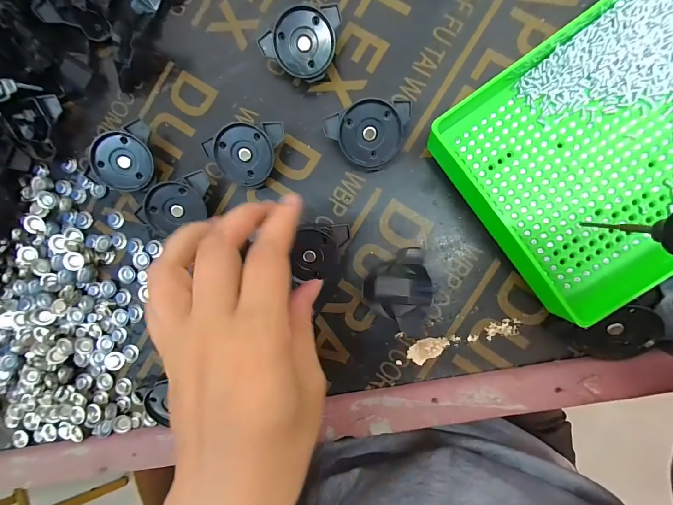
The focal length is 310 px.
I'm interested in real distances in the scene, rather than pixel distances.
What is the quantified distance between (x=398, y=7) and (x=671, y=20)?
166 mm

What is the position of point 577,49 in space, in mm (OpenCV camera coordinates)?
(151, -127, 194)

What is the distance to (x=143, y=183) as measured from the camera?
0.778ft

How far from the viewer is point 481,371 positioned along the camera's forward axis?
0.725ft

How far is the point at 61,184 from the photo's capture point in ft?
0.851

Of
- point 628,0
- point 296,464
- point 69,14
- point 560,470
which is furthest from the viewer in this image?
point 560,470

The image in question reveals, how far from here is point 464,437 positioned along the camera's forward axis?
0.287 meters

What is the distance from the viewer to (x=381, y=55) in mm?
231

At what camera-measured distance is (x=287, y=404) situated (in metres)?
0.129

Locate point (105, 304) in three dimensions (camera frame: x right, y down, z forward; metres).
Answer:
(-0.188, 0.042, 0.253)

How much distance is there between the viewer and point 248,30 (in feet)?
0.792

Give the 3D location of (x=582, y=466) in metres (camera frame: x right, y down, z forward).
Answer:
(0.315, 0.274, 0.397)

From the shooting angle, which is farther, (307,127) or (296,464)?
(307,127)

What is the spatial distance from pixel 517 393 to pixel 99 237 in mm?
336

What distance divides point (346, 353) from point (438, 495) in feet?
0.354

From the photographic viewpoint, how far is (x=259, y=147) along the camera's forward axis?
0.730 feet

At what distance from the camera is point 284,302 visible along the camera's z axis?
0.140 meters

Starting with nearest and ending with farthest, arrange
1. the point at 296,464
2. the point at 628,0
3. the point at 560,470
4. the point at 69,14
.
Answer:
1. the point at 296,464
2. the point at 628,0
3. the point at 69,14
4. the point at 560,470

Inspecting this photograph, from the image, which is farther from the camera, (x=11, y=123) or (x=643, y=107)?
(x=11, y=123)

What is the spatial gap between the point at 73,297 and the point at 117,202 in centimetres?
8.7

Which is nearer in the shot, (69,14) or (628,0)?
(628,0)

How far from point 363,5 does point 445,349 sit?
0.856 ft

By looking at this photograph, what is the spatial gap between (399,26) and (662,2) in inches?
6.12
